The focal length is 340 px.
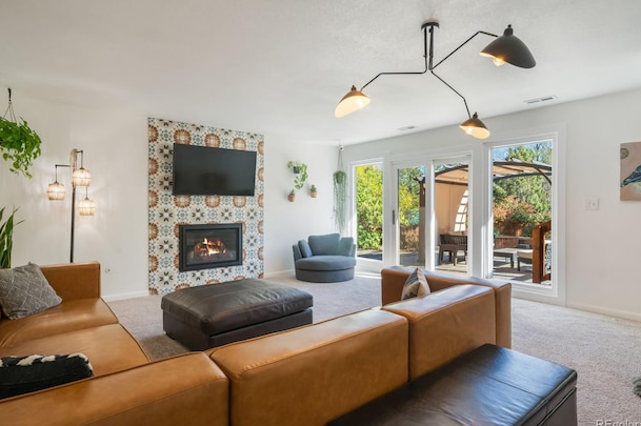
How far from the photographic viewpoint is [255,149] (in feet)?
19.2

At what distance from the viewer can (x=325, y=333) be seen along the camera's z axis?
129 centimetres

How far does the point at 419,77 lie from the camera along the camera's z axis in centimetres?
325

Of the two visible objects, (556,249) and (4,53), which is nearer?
(4,53)

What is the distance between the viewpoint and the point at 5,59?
2932mm

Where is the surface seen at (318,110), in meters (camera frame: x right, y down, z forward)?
(-0.02, -1.33, 4.45)

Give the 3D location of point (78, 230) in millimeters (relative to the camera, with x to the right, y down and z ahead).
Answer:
(-2979, 219, 4272)

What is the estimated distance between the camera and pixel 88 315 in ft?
7.97

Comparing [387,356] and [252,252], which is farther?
[252,252]

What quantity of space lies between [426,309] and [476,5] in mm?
1867

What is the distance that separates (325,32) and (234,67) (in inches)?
40.7

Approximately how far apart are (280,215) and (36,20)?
430cm

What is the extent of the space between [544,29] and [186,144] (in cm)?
447

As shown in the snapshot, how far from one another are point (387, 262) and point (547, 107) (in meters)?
3.46

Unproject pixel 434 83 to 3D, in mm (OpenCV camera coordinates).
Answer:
(1154, -1312, 3422)

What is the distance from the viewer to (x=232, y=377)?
101cm

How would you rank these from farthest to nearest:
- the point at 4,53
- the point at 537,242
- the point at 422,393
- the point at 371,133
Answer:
1. the point at 371,133
2. the point at 537,242
3. the point at 4,53
4. the point at 422,393

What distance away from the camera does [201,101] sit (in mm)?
4051

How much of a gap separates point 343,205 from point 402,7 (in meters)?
5.01

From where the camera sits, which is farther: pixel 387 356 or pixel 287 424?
pixel 387 356

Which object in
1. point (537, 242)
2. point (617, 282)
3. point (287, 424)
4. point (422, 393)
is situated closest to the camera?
point (287, 424)

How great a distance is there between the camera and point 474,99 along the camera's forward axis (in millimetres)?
3918

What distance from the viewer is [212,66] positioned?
3042 mm
